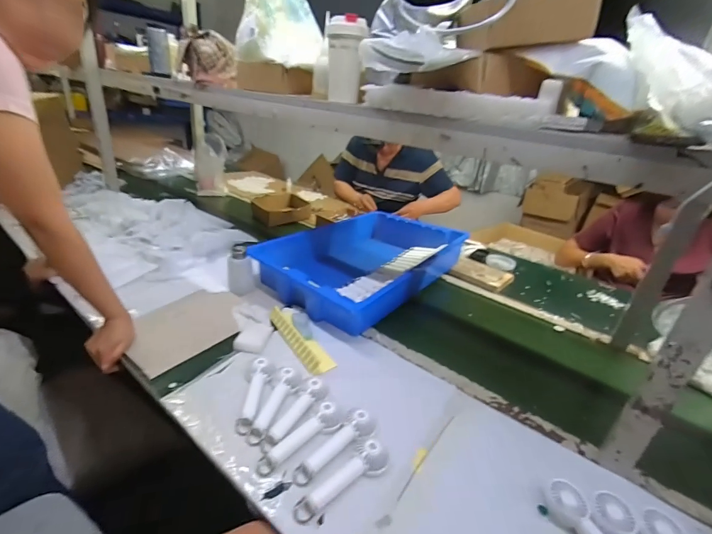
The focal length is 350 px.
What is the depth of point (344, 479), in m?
0.497
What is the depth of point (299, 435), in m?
0.553
